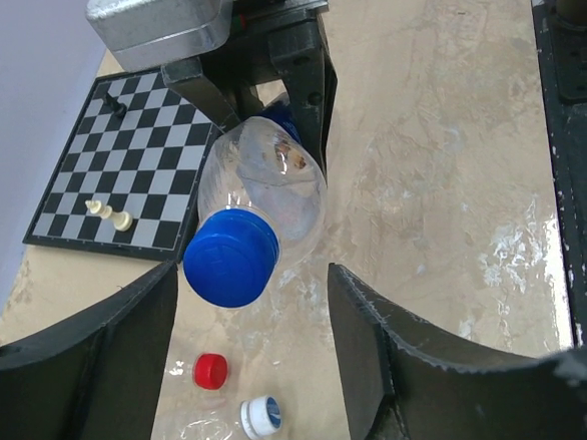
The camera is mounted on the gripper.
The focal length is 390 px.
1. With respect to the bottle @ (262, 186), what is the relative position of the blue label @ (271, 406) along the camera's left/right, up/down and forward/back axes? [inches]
0.1 to the right / 7.0 down / 6.1 forward
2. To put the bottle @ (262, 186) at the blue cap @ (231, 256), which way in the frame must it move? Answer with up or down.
down
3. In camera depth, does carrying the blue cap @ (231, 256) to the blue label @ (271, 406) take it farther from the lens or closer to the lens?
farther
